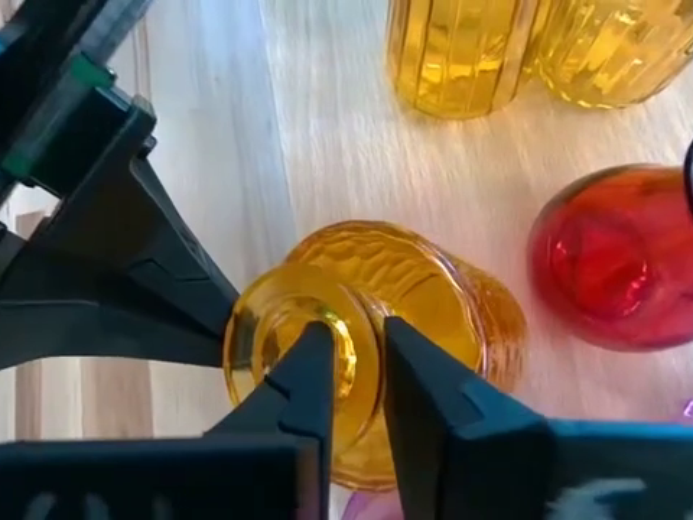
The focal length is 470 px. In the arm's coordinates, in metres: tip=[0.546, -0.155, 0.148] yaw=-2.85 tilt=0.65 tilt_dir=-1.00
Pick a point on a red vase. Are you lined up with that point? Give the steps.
Red vase: at (646, 253)
Spot straight below the gripper: (357, 339)
Gap right in the picture ≈ 0.086 m
Gap up in the picture ≈ 0.029 m
Picture right, in the arm's axes = (cos(yaw), sin(yaw)) = (cos(-2.85), sin(-2.85)) = (-0.958, -0.287)
Picture up, in the arm's axes = (-sin(yaw), cos(yaw)) = (0.287, -0.958)
Move = gap right · picture right + gap up · picture up = 0.086 · (-0.958, -0.287) + 0.029 · (0.287, -0.958) = (-0.074, -0.052) m
New position = tip + move = (0.546, -0.155) + (-0.074, -0.052) = (0.472, -0.207) m
Length of the move = √((-0.074)² + (-0.052)²) = 0.090 m
Lined up (within 0.02 m)? 0.090 ≥ 0.02, so no
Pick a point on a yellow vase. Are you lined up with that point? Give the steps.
Yellow vase: at (364, 273)
Spot straight below the gripper: (357, 339)
Gap right in the picture ≈ 0.002 m
Gap up in the picture ≈ 0.016 m
Picture right, in the arm's axes = (cos(yaw), sin(yaw)) = (cos(-2.85), sin(-2.85)) = (-0.958, -0.287)
Picture up, in the arm's axes = (-sin(yaw), cos(yaw)) = (0.287, -0.958)
Move = gap right · picture right + gap up · picture up = 0.002 · (-0.958, -0.287) + 0.016 · (0.287, -0.958) = (0.003, -0.016) m
New position = tip + move = (0.546, -0.155) + (0.003, -0.016) = (0.549, -0.171) m
Length of the move = √(0.003² + (-0.016)²) = 0.016 m
Lined up (within 0.02 m)? 0.016 < 0.02, so yes
